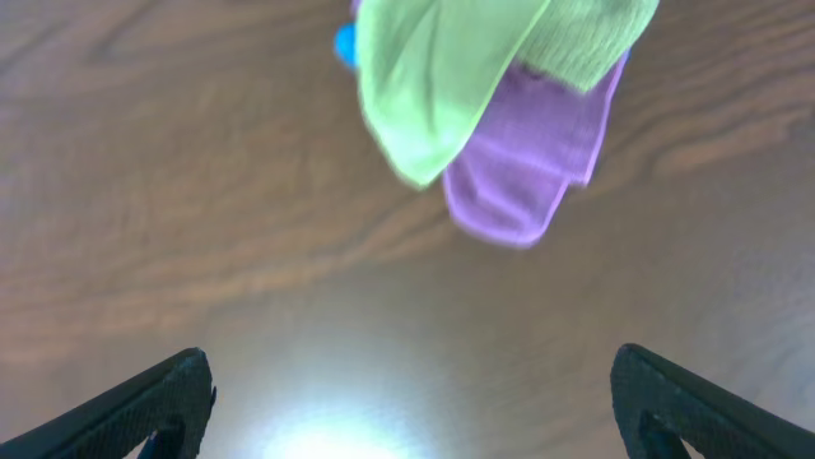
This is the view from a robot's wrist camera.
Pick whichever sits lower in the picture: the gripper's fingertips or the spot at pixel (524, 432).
the spot at pixel (524, 432)

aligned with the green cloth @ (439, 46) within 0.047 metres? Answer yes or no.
no

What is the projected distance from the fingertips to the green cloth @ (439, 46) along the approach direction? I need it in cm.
~22.4 centimetres

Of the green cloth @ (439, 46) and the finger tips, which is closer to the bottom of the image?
the finger tips

